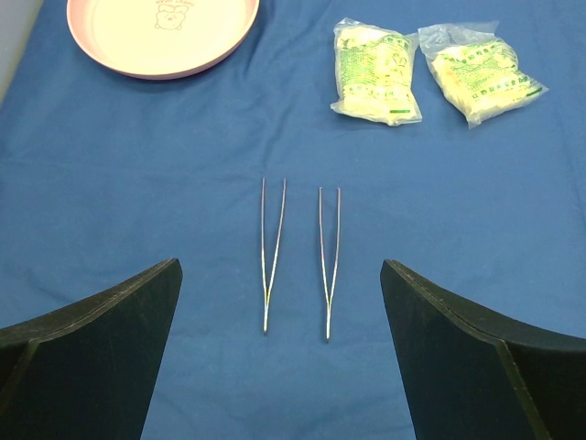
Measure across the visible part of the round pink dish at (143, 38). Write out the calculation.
Physical size ~ 17.4 cm
Edges: (75, 39), (243, 39)
Apparent size = 243 - 75 = 168 px
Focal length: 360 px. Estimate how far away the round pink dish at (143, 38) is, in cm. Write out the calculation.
Distance from the camera = focal length * physical size / apparent size = 360 * 17.4 / 168 = 37.3 cm
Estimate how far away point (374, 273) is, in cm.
30.5
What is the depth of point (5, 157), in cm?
34.4
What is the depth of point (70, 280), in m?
0.30
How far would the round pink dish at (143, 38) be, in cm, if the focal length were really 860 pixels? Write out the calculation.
Distance from the camera = focal length * physical size / apparent size = 860 * 17.4 / 168 = 89.1 cm
